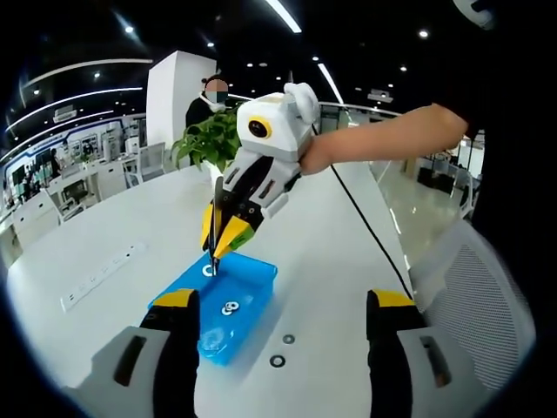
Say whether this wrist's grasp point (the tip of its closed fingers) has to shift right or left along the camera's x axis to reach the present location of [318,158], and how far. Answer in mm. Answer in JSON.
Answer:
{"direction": "right", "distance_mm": 43}

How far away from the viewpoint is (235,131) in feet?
1.734

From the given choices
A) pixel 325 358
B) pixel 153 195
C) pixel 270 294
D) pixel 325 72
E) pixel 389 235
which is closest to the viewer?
pixel 325 358

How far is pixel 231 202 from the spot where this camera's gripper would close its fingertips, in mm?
120

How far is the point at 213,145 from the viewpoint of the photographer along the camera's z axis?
1.809 ft

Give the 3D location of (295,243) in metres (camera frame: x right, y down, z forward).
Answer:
(0.030, 0.076, 0.410)

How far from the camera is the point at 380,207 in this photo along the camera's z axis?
0.608 m

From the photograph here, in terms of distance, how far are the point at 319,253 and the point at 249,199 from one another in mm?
244

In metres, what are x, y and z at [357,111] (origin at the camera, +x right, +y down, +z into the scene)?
(2.444, -3.176, 5.022)

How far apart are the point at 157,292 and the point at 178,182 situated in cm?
69.9

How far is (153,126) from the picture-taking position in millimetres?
2544

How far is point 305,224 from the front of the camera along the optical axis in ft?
1.611

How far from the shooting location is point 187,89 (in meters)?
2.361

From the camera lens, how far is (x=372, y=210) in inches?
23.15

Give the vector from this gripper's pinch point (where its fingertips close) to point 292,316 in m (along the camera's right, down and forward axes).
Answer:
(0.012, 0.099, 0.122)

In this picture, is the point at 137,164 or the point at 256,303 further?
the point at 137,164

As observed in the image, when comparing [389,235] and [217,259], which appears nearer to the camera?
[217,259]

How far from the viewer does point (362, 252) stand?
1.245 ft

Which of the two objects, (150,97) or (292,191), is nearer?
(292,191)

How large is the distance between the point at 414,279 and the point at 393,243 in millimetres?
125

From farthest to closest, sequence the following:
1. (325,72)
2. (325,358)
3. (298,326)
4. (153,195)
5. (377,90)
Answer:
(377,90)
(325,72)
(153,195)
(298,326)
(325,358)

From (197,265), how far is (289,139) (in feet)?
0.743

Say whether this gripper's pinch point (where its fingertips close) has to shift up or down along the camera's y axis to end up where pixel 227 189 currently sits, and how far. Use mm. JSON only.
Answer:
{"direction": "up", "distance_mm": 81}

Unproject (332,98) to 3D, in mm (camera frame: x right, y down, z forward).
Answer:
(1624, -3602, 5054)

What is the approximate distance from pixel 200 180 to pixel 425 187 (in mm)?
5236

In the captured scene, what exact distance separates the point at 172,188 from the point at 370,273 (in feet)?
2.664

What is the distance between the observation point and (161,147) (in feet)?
6.549
